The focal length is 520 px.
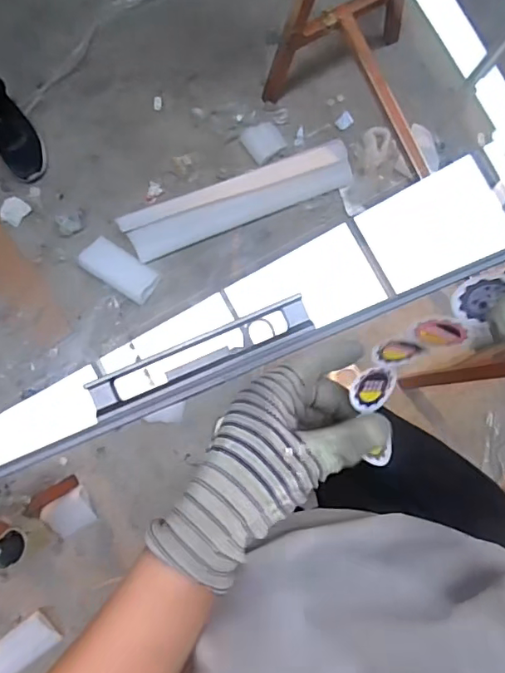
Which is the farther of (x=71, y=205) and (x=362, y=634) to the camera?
(x=71, y=205)

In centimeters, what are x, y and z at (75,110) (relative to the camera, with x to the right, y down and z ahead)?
(-46.1, -59.1, 136.3)

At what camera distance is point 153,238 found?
4.250 ft

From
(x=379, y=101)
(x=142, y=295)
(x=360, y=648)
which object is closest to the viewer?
(x=360, y=648)

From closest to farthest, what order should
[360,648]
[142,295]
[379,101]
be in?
[360,648] → [379,101] → [142,295]

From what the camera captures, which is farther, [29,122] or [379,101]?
[29,122]

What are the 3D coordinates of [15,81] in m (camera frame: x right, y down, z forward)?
(-0.610, -0.657, 1.343)

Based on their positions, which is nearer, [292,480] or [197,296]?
[292,480]

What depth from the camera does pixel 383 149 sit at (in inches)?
52.02

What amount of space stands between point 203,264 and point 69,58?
2.107ft

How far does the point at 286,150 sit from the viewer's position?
1347mm

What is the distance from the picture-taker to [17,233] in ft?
4.346

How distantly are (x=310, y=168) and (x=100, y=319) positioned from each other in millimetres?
634

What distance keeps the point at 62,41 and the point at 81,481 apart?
113.1 centimetres

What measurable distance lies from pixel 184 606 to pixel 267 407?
0.110 meters

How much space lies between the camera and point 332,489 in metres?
0.562

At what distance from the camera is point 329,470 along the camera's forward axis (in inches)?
10.96

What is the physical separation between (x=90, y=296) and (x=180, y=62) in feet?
2.171

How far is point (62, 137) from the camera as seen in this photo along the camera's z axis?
1.358 meters

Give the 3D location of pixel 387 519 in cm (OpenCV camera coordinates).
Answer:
(10.5, 14.2, 40.6)

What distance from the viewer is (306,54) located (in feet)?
4.169

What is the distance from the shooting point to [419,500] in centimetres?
48.9

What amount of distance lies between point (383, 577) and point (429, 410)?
1016 millimetres
